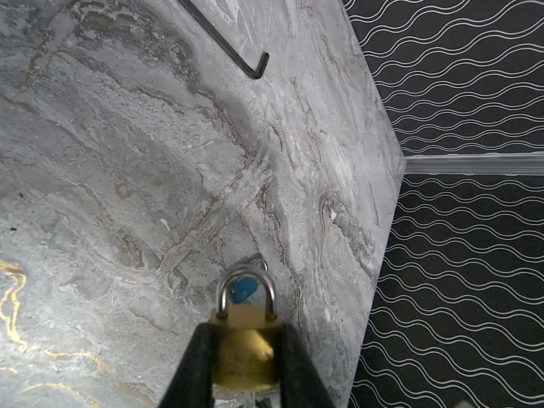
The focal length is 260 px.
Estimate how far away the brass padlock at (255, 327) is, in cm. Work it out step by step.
Actual size ~ 2.0 cm
Edges: (219, 327), (281, 327)
Size in the image = 281 - 219 = 62 px
Distance from the camera = focal length * actual size / size in the image = 260 * 2.0 / 62 = 8.4 cm
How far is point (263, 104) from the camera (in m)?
0.342
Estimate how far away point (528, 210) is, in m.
0.576
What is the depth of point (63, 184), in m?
0.199
